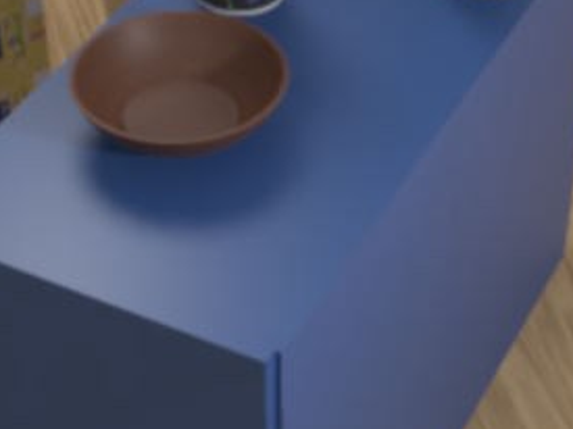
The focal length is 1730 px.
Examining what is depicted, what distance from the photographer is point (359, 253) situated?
33.59 inches

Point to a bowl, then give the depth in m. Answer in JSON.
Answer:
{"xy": [178, 82], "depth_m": 0.939}

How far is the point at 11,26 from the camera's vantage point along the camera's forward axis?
1302mm

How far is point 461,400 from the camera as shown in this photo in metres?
1.153

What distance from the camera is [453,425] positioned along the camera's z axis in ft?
3.784
